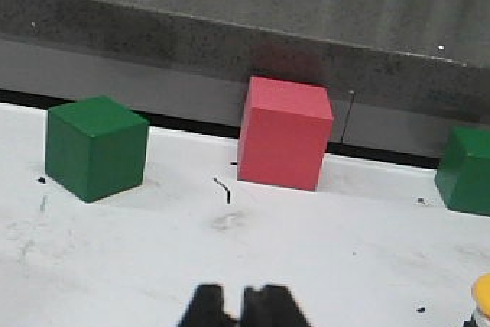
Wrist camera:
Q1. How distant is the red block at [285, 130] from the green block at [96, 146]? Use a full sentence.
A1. The red block at [285, 130] lies at a distance from the green block at [96, 146] of about 13.5 cm.

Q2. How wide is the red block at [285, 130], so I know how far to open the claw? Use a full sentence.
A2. The red block at [285, 130] is roughly 6.2 cm across.

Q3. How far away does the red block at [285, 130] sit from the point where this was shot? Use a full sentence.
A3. The estimated depth of the red block at [285, 130] from the camera is 49.9 cm.

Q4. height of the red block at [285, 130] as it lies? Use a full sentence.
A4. The red block at [285, 130] rises 6.1 cm from the table.

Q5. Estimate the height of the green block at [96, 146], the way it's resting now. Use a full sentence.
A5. The green block at [96, 146] rises 4.9 cm from the table.

